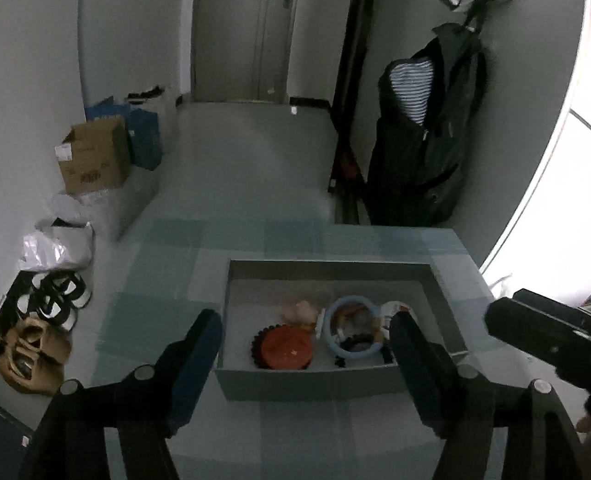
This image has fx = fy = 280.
**depth of the point at (501, 64)
(Unit: mm)**
~346 millimetres

**depth of the point at (277, 162)
(Unit: mm)**
~1406 millimetres

**depth of the point at (94, 297)
(Unit: mm)**
~681 millimetres

**depth of the point at (327, 420)
(Unit: mm)**
~184 millimetres

**depth of the point at (318, 147)
(Unit: mm)**
~1613 millimetres

**depth of the point at (193, 381)
(Unit: mm)**
~79 millimetres

**Estimate the real-world distance between the point at (501, 64) and the point at (318, 147). (Unit: mm)**
~1309 millimetres

